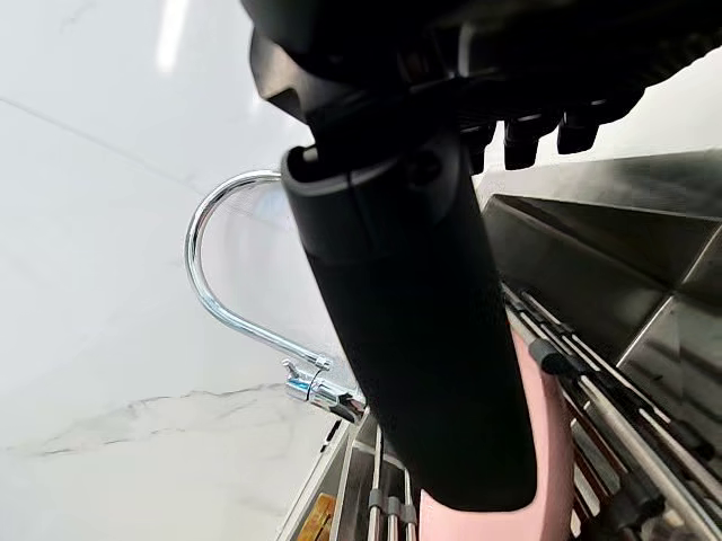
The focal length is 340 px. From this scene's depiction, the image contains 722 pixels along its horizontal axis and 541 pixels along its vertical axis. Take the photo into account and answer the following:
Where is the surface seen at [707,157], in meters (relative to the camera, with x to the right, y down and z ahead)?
(0.093, -0.032, 0.092)

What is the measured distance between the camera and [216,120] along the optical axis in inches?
18.40

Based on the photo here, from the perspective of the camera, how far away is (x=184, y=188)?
0.475 meters

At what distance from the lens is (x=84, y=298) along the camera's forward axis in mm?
472

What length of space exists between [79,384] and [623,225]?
0.647m

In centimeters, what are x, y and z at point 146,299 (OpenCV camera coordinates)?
(-32.1, 3.7, 48.7)

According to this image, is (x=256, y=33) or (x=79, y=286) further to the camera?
(x=79, y=286)

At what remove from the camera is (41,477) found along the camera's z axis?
47.8 cm

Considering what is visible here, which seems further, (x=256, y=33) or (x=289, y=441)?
(x=289, y=441)

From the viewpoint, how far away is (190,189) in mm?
476

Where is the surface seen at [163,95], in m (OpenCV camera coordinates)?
(-0.275, -0.238, 0.452)

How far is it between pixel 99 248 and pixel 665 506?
59.1cm

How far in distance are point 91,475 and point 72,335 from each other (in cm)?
21.4

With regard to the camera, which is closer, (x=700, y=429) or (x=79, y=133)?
(x=700, y=429)

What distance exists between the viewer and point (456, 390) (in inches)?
2.09

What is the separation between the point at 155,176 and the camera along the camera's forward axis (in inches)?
18.33

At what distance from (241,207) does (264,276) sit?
10.6 centimetres

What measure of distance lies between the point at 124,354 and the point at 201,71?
0.411m

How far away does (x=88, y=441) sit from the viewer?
1.613 ft

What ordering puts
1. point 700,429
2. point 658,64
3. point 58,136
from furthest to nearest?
point 58,136 > point 700,429 > point 658,64

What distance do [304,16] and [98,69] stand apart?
0.568 meters

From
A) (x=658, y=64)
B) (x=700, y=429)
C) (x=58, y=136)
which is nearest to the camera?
(x=658, y=64)

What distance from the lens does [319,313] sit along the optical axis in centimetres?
53.5
